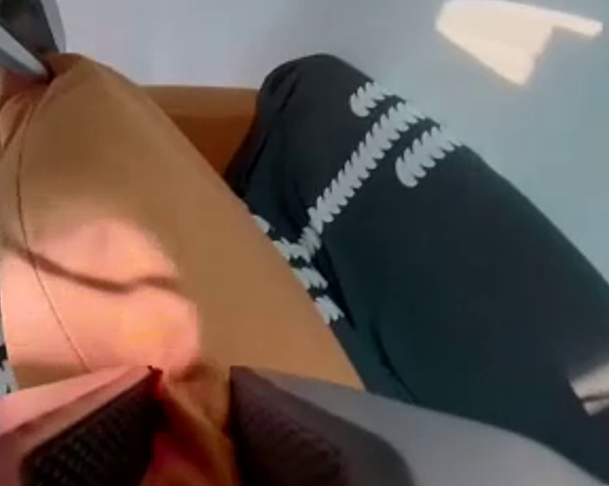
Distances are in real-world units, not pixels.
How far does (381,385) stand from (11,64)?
1.965 ft

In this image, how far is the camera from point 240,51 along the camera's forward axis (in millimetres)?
684

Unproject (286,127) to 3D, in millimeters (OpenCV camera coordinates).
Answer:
(-26, -210, 570)

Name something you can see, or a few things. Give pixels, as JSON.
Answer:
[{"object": "cushion", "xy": [113, 271]}]

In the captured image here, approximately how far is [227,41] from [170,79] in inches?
11.86

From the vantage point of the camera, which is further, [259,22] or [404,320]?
[259,22]

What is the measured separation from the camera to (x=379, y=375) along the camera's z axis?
1.620 ft

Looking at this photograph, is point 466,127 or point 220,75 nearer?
point 466,127

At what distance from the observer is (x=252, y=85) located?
0.689 m

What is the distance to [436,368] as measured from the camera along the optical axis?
1.495 feet

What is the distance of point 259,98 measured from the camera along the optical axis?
22.72 inches

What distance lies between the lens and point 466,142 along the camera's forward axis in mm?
462

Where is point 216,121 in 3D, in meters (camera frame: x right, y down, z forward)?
(-0.148, -0.217, 0.525)

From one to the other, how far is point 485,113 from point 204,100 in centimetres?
44.4

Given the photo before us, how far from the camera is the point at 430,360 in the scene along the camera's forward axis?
1.513 feet

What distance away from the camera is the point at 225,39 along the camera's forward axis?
27.60 inches

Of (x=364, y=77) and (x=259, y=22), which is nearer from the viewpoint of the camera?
(x=364, y=77)

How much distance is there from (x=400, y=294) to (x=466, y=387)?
15.7 cm
